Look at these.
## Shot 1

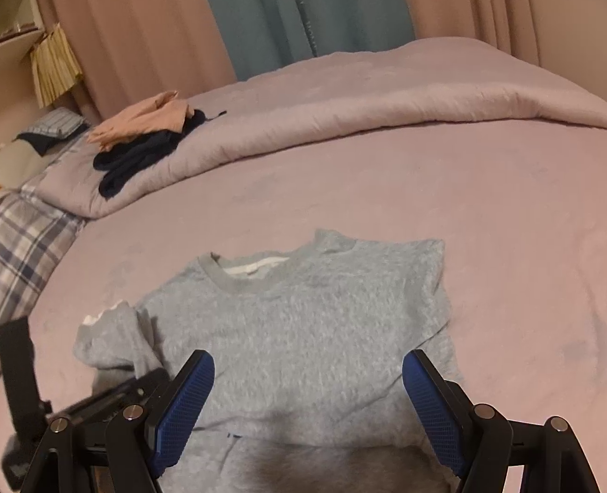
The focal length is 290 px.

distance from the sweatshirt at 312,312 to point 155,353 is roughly 0.18 m
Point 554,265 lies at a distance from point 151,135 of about 0.80 m.
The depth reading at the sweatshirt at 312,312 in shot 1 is 0.26 m.
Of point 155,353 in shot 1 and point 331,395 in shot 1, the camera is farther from point 155,353 in shot 1.
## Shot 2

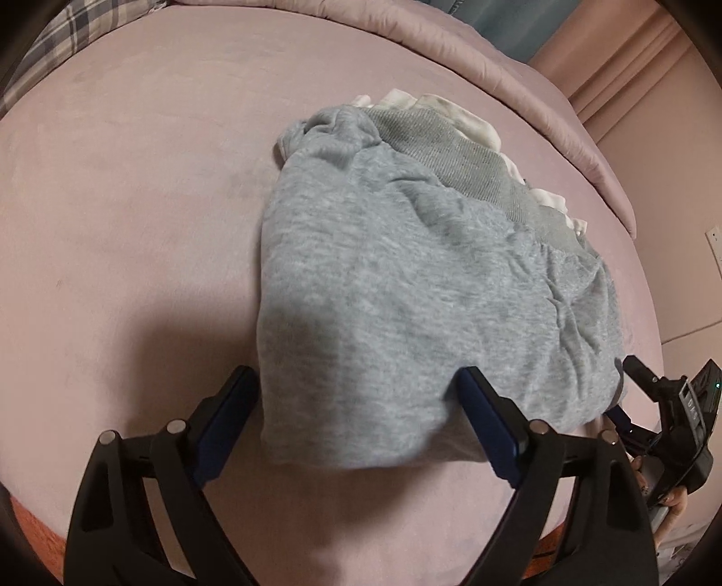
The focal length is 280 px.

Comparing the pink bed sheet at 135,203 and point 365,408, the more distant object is the pink bed sheet at 135,203.
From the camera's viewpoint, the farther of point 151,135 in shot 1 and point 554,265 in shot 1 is point 151,135 in shot 1.
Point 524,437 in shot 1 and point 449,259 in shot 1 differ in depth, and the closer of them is point 524,437 in shot 1.
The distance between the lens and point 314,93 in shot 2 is 0.21 m.
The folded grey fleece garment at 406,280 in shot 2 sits 0.11 m from the camera.
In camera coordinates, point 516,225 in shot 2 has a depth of 0.17 m.
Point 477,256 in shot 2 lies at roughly 0.14 m from the camera.
